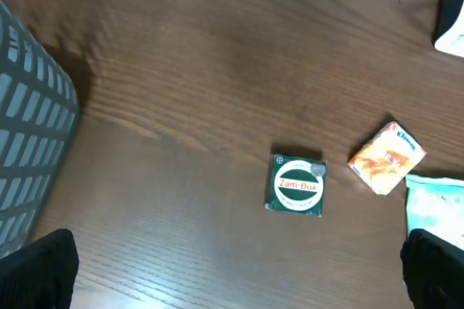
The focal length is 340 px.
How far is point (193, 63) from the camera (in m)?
0.423
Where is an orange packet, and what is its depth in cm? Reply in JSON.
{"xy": [391, 155], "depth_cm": 38.9}
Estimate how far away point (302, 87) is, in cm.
42.7
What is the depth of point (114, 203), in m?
0.393
